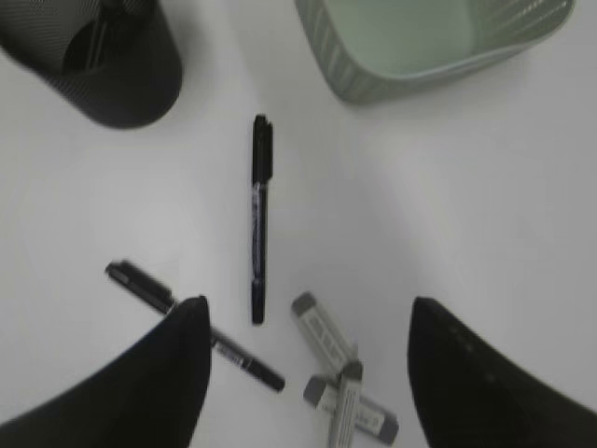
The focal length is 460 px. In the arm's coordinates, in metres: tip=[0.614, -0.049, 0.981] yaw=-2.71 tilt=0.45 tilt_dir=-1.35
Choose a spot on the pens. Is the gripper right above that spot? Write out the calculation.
Pens: at (258, 225)
Spot straight below the gripper: (273, 279)
Gap right in the image ≈ -0.011 m
Gap up in the image ≈ 0.037 m
Image right, in the arm's axes = (cos(yaw), sin(yaw)) = (cos(-2.71), sin(-2.71)) = (-0.908, -0.418)
Image up, in the arm's axes = (-sin(yaw), cos(yaw)) = (0.418, -0.908)
Move = gap right * image right + gap up * image up = -0.011 * (-0.908, -0.418) + 0.037 * (0.418, -0.908) = (0.025, -0.029) m
Target = tip + move = (0.614, -0.049) + (0.025, -0.029) = (0.639, -0.078) m
Distance to move = sqrt(0.025^2 + (-0.029)^2) = 0.038 m
Lined up (within 0.02 m)? 0.038 >= 0.02, so no
